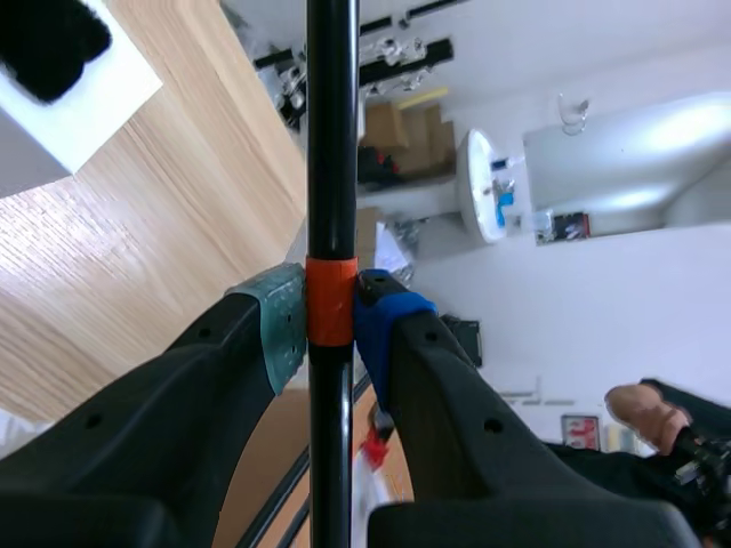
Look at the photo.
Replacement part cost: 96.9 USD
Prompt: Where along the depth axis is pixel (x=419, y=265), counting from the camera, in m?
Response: 2.45 metres

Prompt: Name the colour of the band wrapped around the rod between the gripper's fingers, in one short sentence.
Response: The band around the rod is orange-red.

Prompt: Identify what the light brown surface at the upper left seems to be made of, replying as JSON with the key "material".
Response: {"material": "wood"}

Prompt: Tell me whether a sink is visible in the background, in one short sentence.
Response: Yes, there is a sink in the background.

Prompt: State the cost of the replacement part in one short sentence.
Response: The replacement part costs 96.9 USD.

